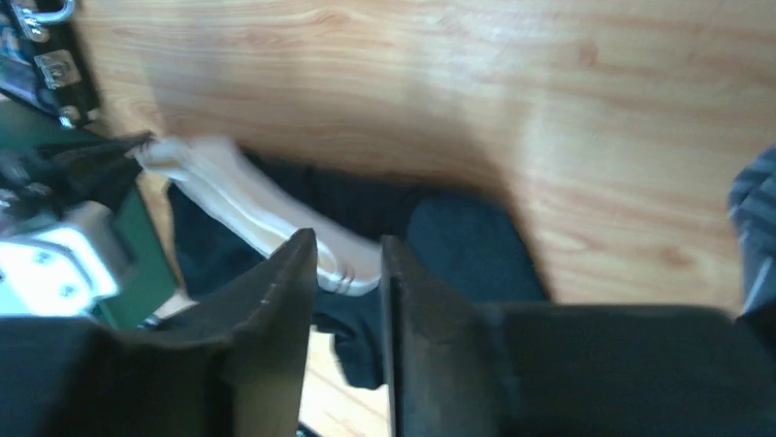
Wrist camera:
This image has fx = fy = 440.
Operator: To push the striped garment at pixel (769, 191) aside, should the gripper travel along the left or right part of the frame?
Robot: Right
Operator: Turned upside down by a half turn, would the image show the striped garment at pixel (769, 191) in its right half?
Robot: No
